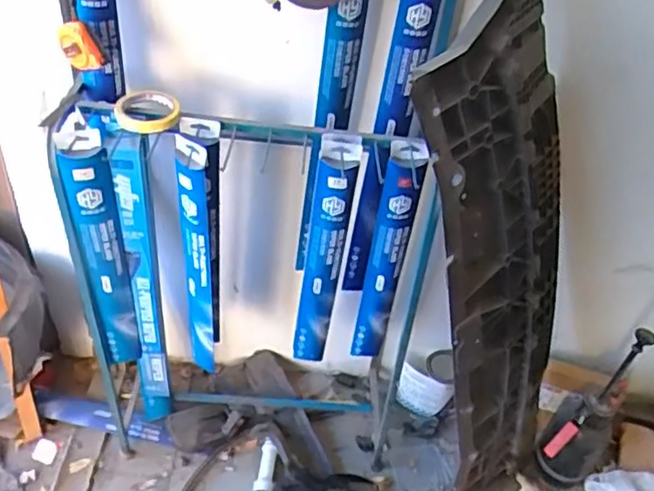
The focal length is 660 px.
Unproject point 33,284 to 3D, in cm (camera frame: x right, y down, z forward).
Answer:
(-61.9, 8.3, 138.9)

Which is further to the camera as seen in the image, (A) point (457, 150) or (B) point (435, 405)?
(B) point (435, 405)

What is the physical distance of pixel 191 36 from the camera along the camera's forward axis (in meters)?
1.100

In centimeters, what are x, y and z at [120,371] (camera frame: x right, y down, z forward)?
(-51.0, 31.1, 162.7)

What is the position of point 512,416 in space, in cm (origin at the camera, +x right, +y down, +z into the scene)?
(40.0, 36.9, 142.0)

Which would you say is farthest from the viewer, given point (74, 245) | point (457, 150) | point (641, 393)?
point (641, 393)

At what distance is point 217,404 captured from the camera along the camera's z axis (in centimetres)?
157.8

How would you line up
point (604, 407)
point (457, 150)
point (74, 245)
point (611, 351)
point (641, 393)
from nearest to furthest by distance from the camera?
point (457, 150), point (74, 245), point (604, 407), point (611, 351), point (641, 393)

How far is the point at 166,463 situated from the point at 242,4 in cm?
102.7

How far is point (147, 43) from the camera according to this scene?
111.9 centimetres

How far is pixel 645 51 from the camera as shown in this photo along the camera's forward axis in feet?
3.793

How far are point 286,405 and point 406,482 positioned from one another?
1.117 feet

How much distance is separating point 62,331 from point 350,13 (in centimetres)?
108.1

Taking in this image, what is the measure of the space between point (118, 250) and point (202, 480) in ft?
2.135

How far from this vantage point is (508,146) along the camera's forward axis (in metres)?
1.029

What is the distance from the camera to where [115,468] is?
1.477 metres

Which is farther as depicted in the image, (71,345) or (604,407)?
(71,345)

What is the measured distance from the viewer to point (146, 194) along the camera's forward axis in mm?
1053

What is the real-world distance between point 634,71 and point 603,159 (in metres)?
0.197

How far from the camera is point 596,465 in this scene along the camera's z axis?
1552mm

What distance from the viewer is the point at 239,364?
5.595ft

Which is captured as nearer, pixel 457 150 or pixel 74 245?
pixel 457 150

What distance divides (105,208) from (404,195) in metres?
0.485
